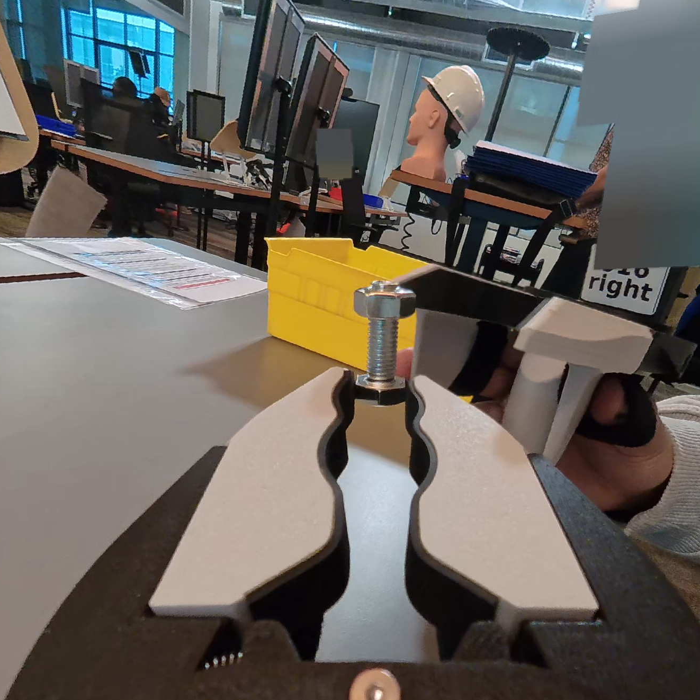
straight-line distance point (296, 455) to the nut located at (379, 389) (inches): 1.9
the silver bolt located at (379, 338) depth (from camera) (inches): 5.2
depth of point (476, 379) (inches): 7.9
